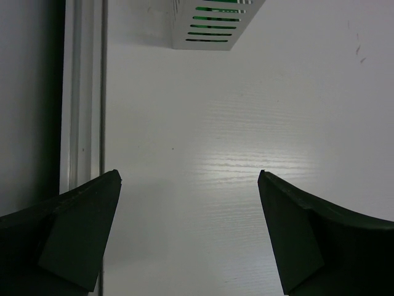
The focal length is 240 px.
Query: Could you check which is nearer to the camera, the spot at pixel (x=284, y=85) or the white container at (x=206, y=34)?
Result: the white container at (x=206, y=34)
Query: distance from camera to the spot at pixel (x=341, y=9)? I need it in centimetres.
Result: approx. 35.4 centimetres
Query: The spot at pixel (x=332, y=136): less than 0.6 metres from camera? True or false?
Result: true
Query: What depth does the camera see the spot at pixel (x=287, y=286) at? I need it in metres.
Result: approx. 0.106 metres
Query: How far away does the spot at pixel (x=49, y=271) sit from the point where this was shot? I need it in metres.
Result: approx. 0.080 metres
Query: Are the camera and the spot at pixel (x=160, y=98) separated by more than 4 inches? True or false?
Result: true
